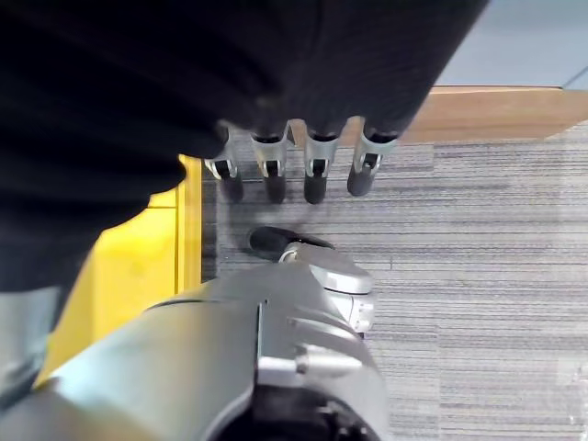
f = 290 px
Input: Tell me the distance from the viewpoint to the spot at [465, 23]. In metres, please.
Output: roughly 0.059 metres
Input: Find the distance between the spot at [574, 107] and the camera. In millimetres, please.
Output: roughly 406 millimetres
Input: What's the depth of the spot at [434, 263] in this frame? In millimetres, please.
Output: roughly 567 millimetres
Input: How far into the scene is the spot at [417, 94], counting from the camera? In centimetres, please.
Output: roughly 8.0 centimetres
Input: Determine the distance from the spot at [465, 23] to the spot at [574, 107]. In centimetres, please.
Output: roughly 53.0 centimetres
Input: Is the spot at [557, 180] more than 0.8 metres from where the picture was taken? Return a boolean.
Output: false
